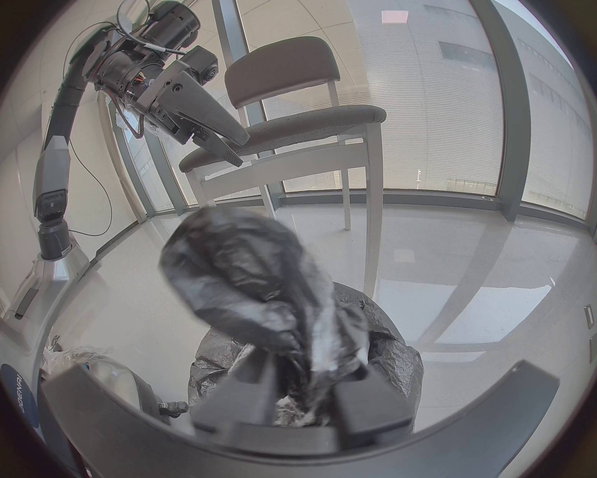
Comparing the spot at x=398, y=238 with the spot at x=434, y=301, the nearer to the camera is the spot at x=434, y=301.
Along the camera's viewing axis, the spot at x=169, y=152 is 135.7 cm out.
The z-distance from the camera to the spot at x=219, y=144 is 17.6 cm.
Of the spot at x=389, y=260 and the spot at x=330, y=190, nearest the camera position is the spot at x=389, y=260.
The camera is separated from the spot at x=158, y=189 by 183.4 cm.
